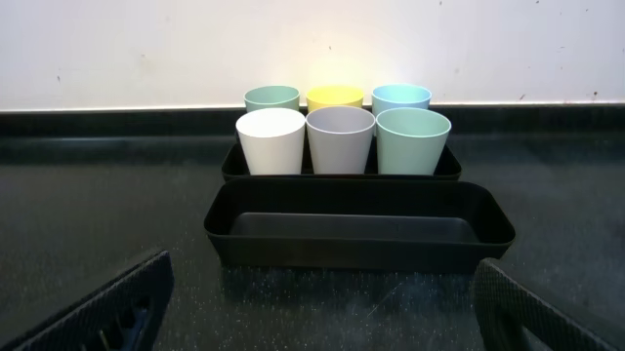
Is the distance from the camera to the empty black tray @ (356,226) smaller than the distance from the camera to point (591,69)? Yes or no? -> Yes.
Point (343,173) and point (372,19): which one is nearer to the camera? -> Point (343,173).
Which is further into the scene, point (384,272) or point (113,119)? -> Point (113,119).
